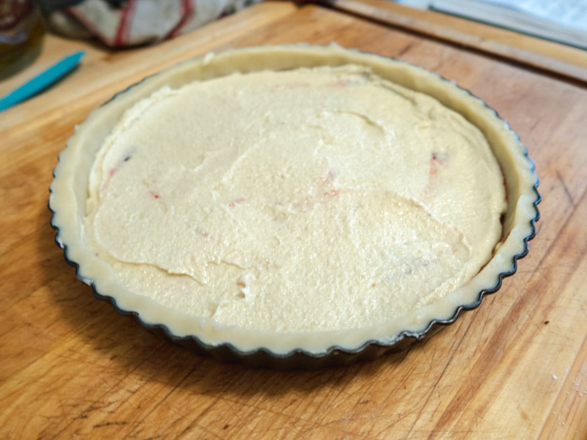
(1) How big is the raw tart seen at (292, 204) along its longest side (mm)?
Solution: 259mm
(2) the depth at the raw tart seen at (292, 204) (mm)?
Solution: 396mm
